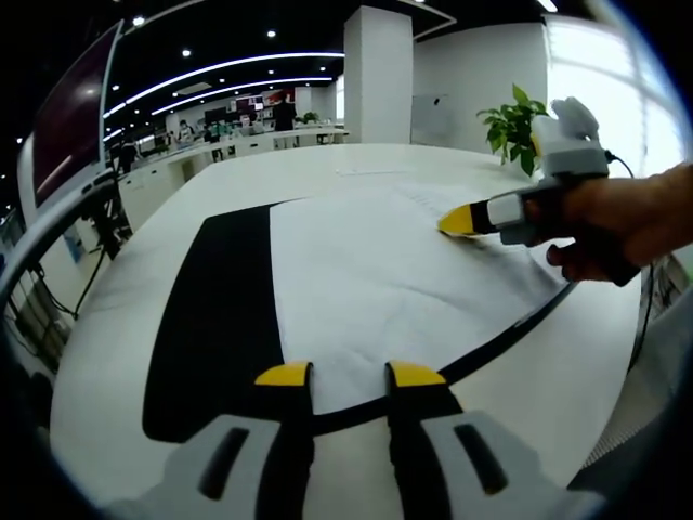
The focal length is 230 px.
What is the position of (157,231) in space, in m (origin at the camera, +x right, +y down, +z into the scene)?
(-0.330, -0.050, 0.287)

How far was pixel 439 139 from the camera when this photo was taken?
2.780m

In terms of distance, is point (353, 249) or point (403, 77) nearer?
point (353, 249)

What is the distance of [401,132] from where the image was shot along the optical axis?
8.640ft

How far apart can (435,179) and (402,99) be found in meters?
2.706

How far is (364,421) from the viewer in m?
0.096

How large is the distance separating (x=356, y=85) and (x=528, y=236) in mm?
2957

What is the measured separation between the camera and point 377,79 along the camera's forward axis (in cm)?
210.0

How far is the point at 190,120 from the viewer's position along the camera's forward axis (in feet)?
14.654

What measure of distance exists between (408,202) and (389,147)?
706 millimetres

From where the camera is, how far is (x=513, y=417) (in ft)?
0.270

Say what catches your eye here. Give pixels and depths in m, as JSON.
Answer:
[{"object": "potted plant", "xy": [508, 125], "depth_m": 0.579}]

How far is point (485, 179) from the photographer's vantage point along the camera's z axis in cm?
52.6

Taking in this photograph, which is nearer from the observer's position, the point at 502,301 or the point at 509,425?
the point at 509,425

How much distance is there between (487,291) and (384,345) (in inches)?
3.87

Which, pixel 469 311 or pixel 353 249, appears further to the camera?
pixel 353 249

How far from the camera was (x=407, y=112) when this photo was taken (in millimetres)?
2481

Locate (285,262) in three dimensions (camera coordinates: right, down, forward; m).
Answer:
(-0.059, 0.002, 0.206)
